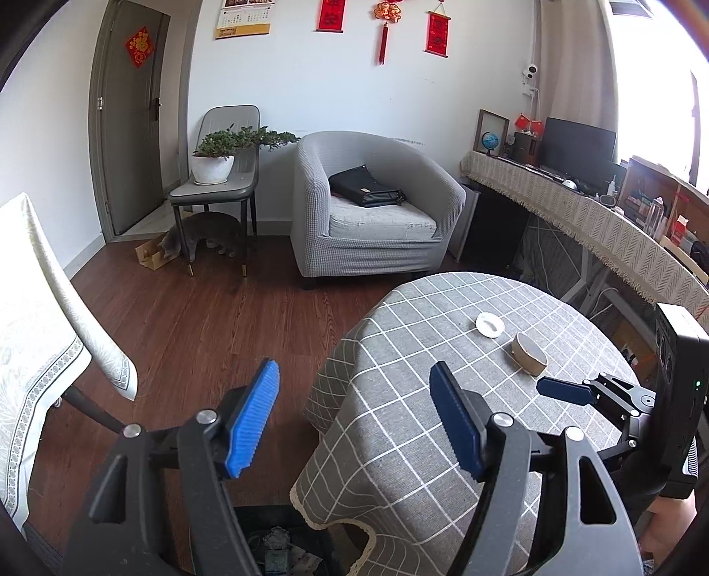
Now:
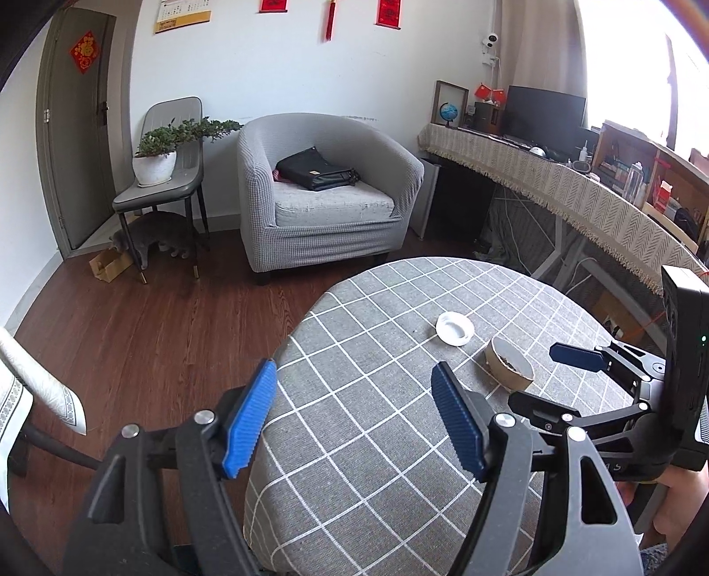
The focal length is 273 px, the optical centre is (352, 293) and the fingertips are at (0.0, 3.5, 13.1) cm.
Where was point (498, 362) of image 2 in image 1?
[522, 352]
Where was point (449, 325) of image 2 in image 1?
[485, 323]
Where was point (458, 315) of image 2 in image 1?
[493, 316]
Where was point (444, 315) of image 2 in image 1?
[482, 315]
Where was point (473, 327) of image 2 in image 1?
[503, 327]
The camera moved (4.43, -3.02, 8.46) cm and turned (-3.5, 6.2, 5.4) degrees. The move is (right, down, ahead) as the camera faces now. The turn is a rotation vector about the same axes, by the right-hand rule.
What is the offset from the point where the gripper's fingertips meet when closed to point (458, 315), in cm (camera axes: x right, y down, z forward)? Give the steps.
Match in image 1: (493, 316)
Lens distortion: large, but it mostly cancels out here
With the camera's turn undone = (493, 316) rotated by (3.5, -6.2, -5.4) degrees = (458, 287)
Parallax in y = 287 − 315 = -28 px
Pixels from centre = 287 − 293 = -6 px
Depth = (focal length × move down − pixels from centre × move ahead) ÷ parallax = (273 × (-3.02) − (-6) × 8.46) ÷ (-28) = (-824.46 − (-50.76)) ÷ (-28) = -773.7 ÷ (-28) = 27.6 cm
Right of the camera ≈ 11.4 cm
Down from the camera ≈ 2.3 cm
Offset = (right, down, depth) − fingertips = (11.4, 2.3, 27.6) − (0.0, 3.5, 13.1) = (11.4, -1.2, 14.5) cm
Between the fingers? no
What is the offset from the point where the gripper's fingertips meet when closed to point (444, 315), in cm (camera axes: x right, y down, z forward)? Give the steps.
Match in image 1: (482, 315)
Lens distortion: small
With the camera's turn undone = (482, 315) rotated by (3.5, -6.2, -5.4) degrees = (448, 287)
Parallax in y = 287 − 315 = -28 px
Pixels from centre = 287 − 293 = -6 px
Depth = (focal length × move down − pixels from centre × move ahead) ÷ parallax = (273 × (-3.02) − (-6) × 8.46) ÷ (-28) = (-824.46 − (-50.76)) ÷ (-28) = -773.7 ÷ (-28) = 27.6 cm
Right of the camera ≈ 9.7 cm
Down from the camera ≈ 2.3 cm
Offset = (right, down, depth) − fingertips = (9.7, 2.3, 27.6) − (0.0, 3.5, 13.1) = (9.7, -1.2, 14.5) cm
Between the fingers? no
